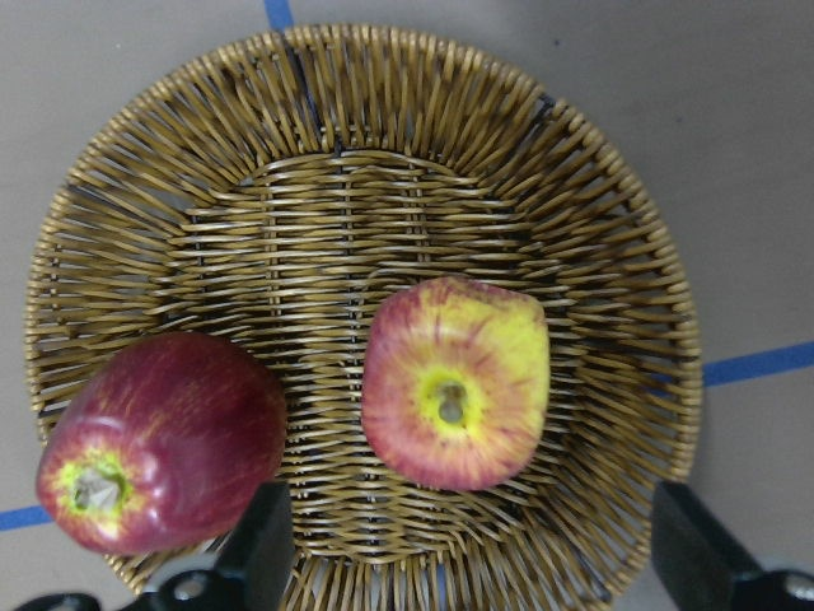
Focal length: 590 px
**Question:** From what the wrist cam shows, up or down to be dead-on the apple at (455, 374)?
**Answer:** up

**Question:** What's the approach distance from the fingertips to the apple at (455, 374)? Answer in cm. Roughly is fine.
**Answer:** approx. 2 centimeters

